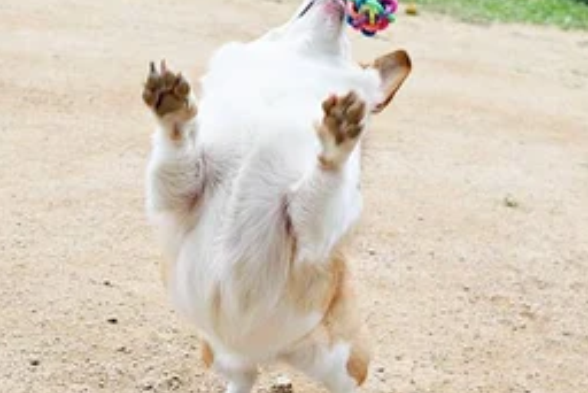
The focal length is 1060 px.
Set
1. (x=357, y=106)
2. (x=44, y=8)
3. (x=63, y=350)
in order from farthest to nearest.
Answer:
(x=44, y=8)
(x=63, y=350)
(x=357, y=106)

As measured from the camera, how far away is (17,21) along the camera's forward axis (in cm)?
756

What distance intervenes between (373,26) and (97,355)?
1383mm

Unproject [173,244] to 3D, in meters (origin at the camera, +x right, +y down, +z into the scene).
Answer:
(-0.26, 0.11, 2.30)

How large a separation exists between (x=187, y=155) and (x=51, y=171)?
8.41ft

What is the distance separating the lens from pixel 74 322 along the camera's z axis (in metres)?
3.25

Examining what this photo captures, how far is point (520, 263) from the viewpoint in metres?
4.16

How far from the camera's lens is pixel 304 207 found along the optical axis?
211 cm

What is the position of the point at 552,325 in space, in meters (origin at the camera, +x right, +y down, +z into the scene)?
(0.86, 0.43, 3.67)

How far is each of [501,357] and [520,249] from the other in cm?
99

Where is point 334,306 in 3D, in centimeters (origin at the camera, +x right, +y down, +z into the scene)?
(9, 25, 246)

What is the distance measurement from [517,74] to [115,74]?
3008 mm

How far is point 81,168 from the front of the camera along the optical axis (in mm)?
4627

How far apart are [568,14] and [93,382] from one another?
29.5 ft

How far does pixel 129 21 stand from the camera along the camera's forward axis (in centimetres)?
810

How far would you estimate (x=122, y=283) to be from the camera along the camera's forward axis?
356 cm

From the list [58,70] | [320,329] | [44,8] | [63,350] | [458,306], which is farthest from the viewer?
[44,8]

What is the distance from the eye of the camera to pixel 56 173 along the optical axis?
14.9 feet

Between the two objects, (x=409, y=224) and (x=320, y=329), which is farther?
(x=409, y=224)

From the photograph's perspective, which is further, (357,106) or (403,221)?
(403,221)

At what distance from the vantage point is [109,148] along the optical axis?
4954 millimetres

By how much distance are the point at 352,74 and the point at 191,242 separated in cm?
50

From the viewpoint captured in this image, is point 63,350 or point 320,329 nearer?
point 320,329
